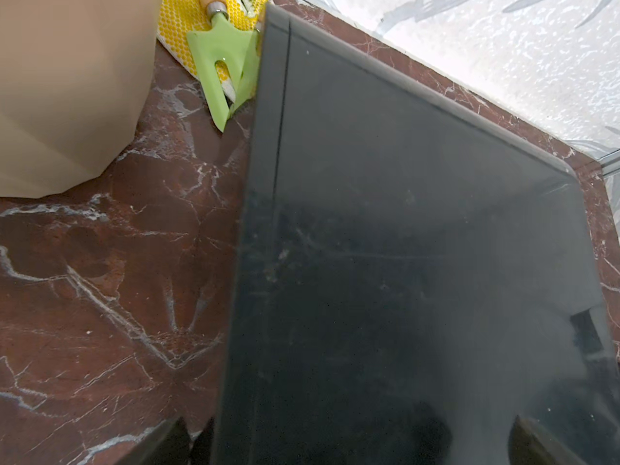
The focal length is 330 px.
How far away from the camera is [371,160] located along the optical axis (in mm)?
122

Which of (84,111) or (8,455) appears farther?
(8,455)

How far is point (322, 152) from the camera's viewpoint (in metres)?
0.113

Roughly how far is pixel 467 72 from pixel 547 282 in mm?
465

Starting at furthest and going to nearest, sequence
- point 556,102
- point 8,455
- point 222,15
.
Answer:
point 556,102 > point 222,15 > point 8,455

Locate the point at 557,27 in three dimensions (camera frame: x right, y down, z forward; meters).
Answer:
(0.348, -0.269, 0.433)

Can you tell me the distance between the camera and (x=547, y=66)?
0.488m

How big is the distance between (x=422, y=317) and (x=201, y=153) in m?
0.241

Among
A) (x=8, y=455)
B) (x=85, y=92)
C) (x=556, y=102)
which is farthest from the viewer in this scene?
(x=556, y=102)

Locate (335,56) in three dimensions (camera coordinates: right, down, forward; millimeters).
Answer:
(11, -64, 130)

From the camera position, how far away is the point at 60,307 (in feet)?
0.737

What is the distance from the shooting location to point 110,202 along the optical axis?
0.254 meters

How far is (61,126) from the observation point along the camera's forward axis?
16.9 centimetres

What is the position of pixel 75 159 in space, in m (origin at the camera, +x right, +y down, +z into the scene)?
(-0.132, -0.038, 0.206)

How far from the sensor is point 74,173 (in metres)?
0.222

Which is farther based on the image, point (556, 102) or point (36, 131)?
point (556, 102)

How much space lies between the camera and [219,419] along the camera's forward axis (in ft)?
0.247

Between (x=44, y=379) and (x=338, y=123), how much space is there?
22.5 centimetres

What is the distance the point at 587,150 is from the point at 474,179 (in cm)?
73.6

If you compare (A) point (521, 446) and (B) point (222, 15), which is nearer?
(A) point (521, 446)

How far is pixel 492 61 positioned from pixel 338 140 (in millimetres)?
510

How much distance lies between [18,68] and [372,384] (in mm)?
153

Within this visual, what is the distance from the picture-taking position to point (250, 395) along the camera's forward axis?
0.079 meters
